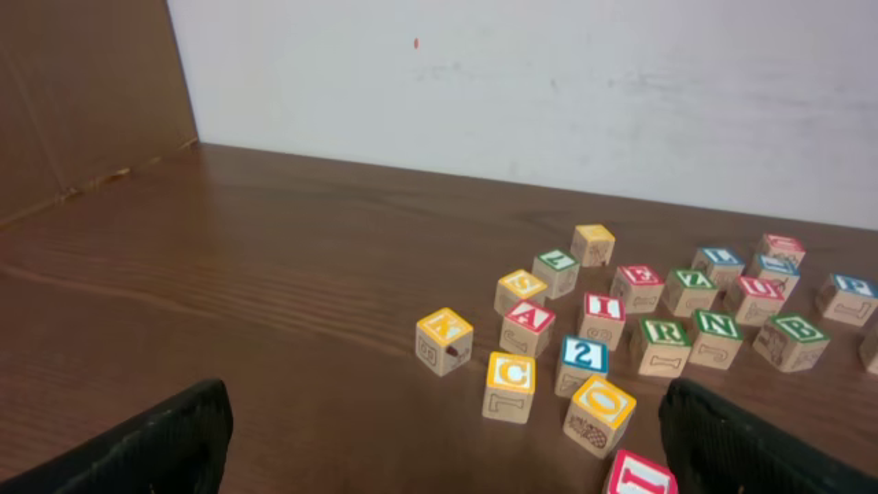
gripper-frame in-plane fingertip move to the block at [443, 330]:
Right by 0.1 centimeters; down by 11.5 centimeters
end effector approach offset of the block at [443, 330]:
18.2 centimeters
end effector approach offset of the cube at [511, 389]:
13.3 centimeters
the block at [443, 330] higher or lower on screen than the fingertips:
Higher
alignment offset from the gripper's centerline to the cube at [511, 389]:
Right by 4.2 centimeters; down by 12.2 centimeters
